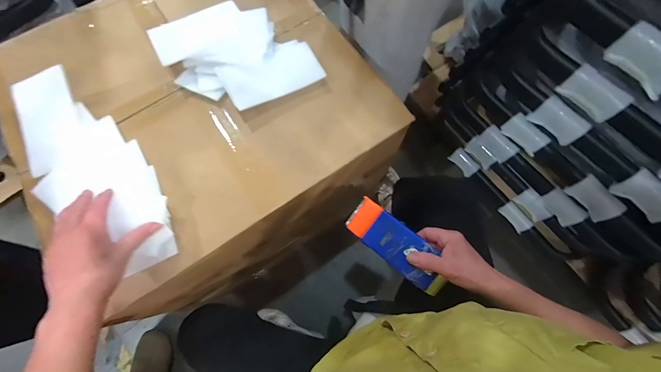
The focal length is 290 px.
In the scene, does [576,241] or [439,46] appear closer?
[576,241]

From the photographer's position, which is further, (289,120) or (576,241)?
(576,241)

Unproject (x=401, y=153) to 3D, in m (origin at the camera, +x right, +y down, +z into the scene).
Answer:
(0.257, -0.117, 1.036)

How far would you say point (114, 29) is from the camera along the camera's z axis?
1.721ft

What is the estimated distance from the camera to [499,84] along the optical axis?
22.84 inches

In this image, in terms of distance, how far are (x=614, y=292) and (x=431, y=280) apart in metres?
0.696

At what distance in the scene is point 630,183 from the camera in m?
0.465

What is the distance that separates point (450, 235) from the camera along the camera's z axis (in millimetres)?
390

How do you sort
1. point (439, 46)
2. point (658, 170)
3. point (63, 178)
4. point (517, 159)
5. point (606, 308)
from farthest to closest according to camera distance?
point (439, 46) → point (606, 308) → point (517, 159) → point (658, 170) → point (63, 178)

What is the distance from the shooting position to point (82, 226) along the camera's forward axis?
305 millimetres

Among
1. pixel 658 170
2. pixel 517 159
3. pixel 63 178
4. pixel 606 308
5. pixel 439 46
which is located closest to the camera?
pixel 63 178

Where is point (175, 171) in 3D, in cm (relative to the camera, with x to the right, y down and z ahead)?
(-23.2, -2.1, 43.1)

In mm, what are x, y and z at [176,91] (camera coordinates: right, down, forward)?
(-253, -155, 474)

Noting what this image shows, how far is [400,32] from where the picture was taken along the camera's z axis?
1.699ft

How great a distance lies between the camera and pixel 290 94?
455 mm

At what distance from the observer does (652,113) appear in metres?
0.394

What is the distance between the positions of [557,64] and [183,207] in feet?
1.981

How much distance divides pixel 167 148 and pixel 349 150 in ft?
0.916

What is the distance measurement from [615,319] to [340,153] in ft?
2.842

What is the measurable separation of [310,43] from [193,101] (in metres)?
0.215

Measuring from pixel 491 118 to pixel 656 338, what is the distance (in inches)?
23.78

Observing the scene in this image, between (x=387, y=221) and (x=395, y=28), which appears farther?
(x=395, y=28)

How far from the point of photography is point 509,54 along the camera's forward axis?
1.725 feet
